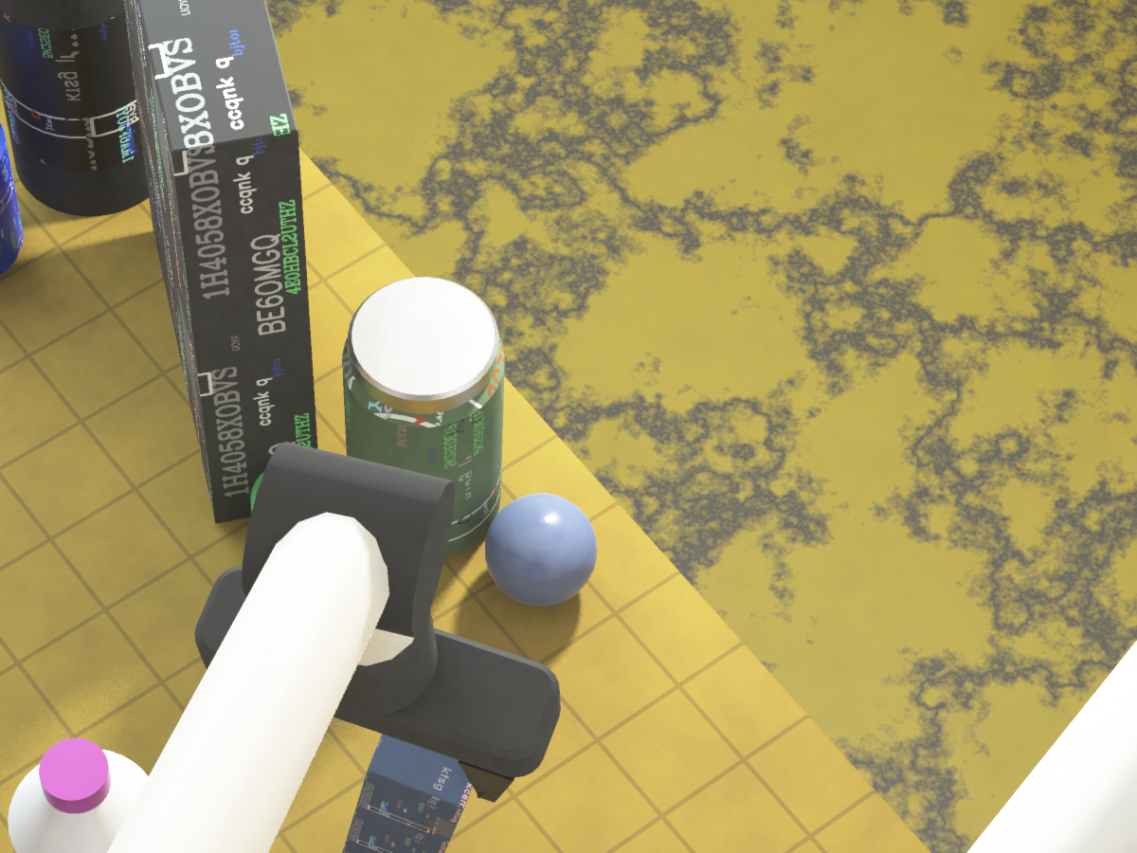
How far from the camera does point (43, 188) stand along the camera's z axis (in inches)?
66.54

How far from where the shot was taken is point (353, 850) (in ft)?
4.562

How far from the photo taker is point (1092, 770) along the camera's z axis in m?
1.110

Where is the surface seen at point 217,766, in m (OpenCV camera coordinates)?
(-0.104, 0.100, 0.926)

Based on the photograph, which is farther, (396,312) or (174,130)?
(396,312)

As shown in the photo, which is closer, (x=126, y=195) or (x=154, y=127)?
(x=154, y=127)

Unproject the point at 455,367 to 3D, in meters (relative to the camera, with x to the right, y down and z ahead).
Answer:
(-0.053, -0.028, 1.476)

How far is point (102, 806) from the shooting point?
1363mm

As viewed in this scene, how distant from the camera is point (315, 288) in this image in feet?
5.510

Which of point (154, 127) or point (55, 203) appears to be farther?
point (55, 203)

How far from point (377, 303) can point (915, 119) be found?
1.250m

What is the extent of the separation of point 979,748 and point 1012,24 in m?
0.712

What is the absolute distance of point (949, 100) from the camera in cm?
267.8

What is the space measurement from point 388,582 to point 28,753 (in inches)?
20.70

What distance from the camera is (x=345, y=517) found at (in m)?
1.049

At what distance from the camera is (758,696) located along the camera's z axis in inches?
61.13

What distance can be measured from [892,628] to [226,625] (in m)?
1.258
